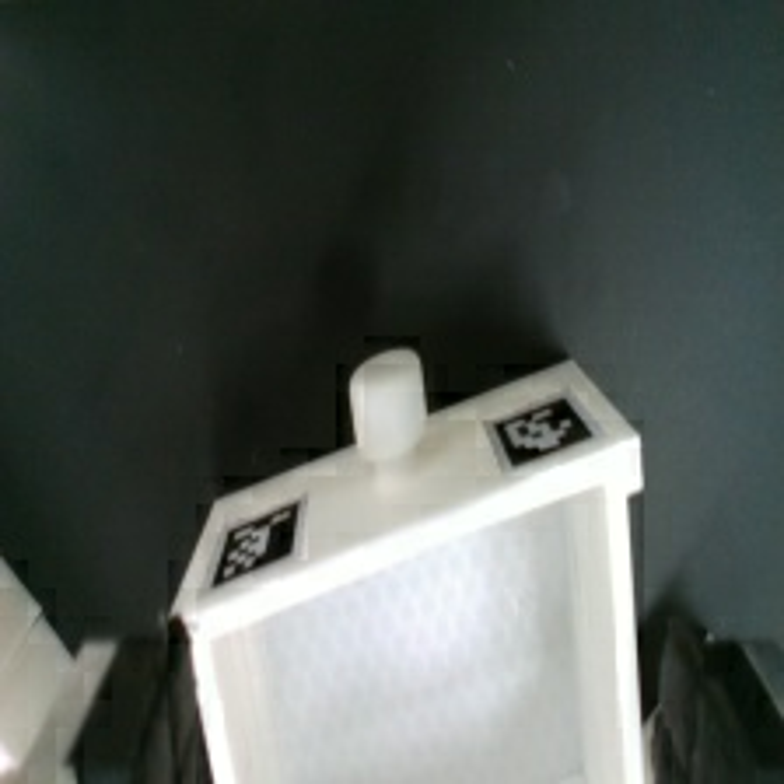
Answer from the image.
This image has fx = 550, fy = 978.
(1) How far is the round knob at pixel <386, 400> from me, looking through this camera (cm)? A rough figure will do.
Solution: 14
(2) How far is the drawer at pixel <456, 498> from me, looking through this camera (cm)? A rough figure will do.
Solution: 13
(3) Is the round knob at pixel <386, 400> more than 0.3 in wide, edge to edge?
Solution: Yep.
